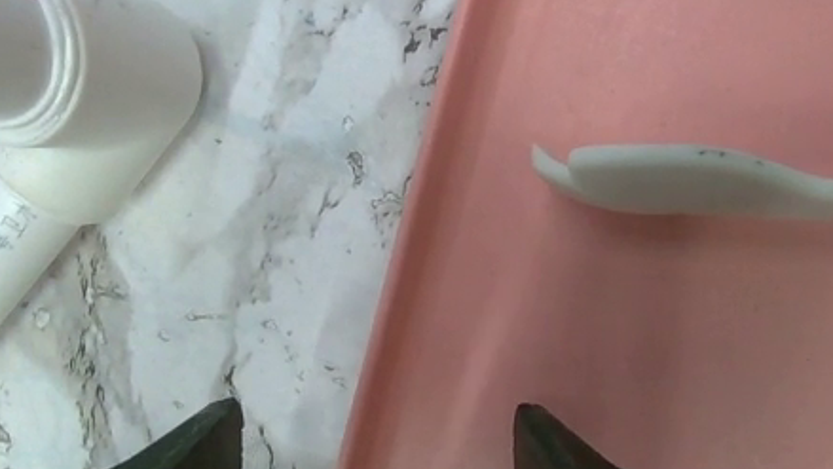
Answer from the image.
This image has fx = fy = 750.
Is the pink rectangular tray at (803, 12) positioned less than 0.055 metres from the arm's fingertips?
No

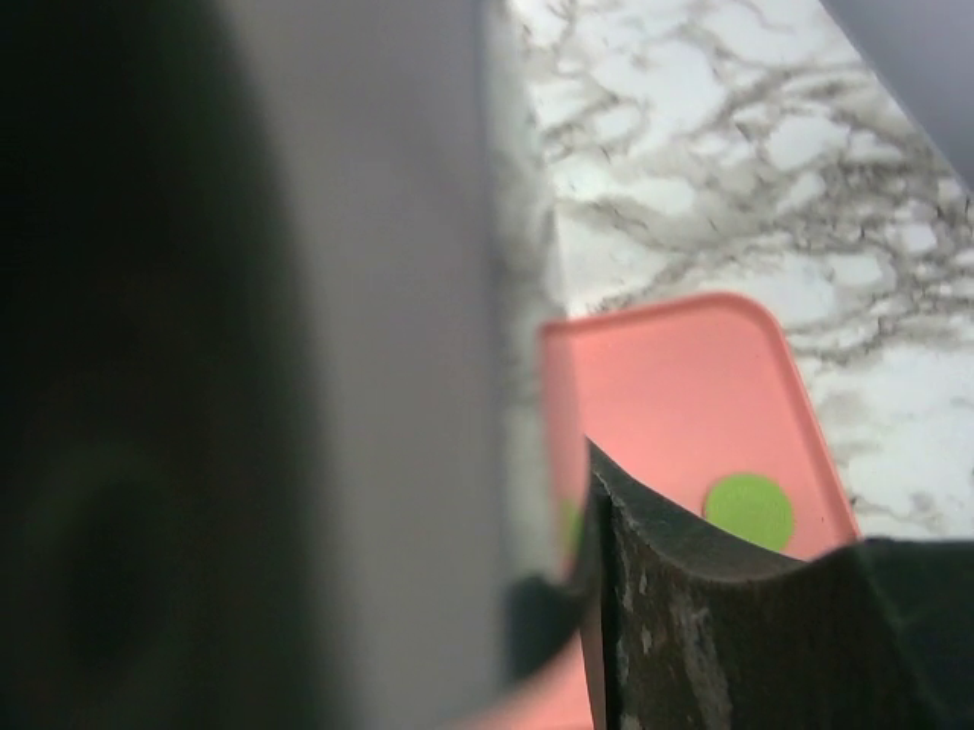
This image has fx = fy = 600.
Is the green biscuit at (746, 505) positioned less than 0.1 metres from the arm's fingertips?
No

